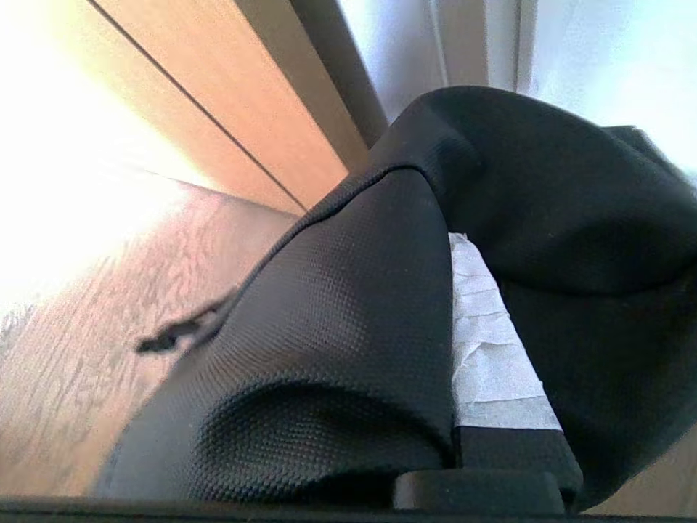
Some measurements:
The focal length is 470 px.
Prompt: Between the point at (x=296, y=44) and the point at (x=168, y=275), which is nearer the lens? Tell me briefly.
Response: Going with the point at (x=296, y=44).

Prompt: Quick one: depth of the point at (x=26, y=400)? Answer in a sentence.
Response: The depth is 93.0 centimeters.

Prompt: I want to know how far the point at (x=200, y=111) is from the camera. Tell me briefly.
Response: 51.8 centimeters.

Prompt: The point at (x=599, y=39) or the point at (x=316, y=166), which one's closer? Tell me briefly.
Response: The point at (x=316, y=166), I think.

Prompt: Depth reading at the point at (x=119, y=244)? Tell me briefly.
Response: Close to 96.9 centimeters.

